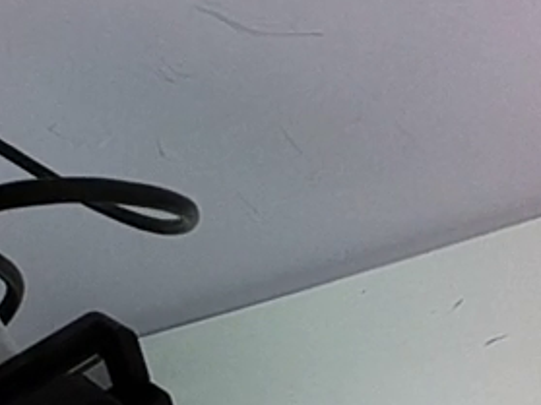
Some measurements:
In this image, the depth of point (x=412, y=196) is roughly 70 cm.
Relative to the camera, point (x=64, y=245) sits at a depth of 63 cm.
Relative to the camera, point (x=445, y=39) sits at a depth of 63 cm.
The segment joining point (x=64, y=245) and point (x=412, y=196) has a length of 36 cm.
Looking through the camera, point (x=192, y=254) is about 67 cm away.
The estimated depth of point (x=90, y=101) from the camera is 57 cm.
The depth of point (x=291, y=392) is 56 cm.
